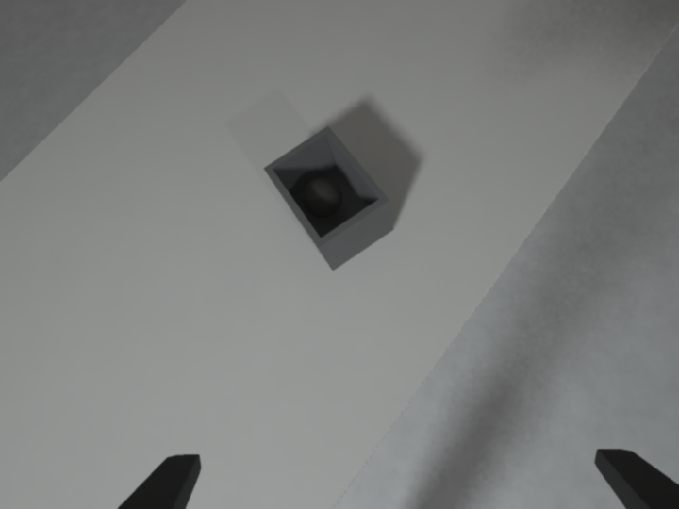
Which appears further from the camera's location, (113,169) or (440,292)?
(113,169)

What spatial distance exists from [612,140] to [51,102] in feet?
7.119

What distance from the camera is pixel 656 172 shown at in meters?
1.181

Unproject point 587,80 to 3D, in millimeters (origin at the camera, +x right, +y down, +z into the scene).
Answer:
(259, -182, 422)

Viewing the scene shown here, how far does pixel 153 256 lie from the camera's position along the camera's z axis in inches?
17.41

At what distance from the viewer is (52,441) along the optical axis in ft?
1.282

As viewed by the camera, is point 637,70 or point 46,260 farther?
point 46,260

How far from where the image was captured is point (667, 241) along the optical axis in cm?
111.0

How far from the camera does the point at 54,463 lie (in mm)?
383

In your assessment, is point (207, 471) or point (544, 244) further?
point (544, 244)

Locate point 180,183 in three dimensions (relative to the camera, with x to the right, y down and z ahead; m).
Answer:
(-0.185, -0.083, 0.470)

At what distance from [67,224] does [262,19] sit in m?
0.361

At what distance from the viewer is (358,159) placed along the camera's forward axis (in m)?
0.438

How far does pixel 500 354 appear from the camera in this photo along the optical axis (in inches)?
42.80

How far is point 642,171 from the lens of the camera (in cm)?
118.9

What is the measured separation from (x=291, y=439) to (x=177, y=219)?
0.265 metres

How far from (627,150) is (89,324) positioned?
1437 millimetres
